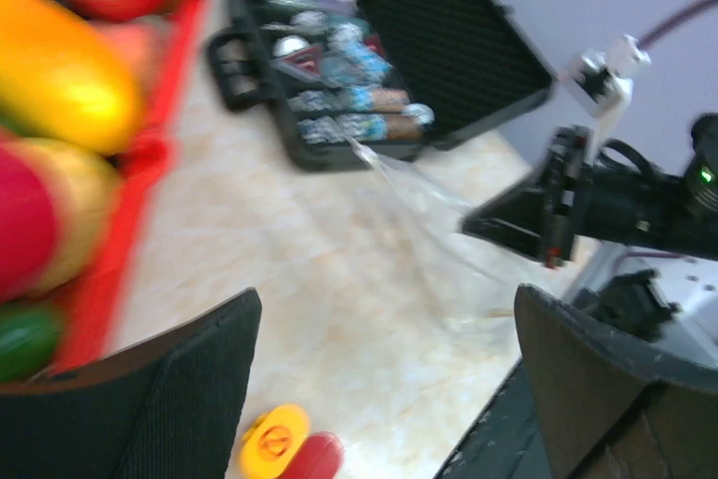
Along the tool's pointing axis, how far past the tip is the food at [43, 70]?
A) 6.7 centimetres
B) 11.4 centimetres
B)
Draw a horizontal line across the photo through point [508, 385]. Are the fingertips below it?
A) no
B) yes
A)
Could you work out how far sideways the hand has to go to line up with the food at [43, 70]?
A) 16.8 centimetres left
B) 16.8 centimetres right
A)
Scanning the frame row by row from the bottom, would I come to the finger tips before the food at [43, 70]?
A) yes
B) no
A)
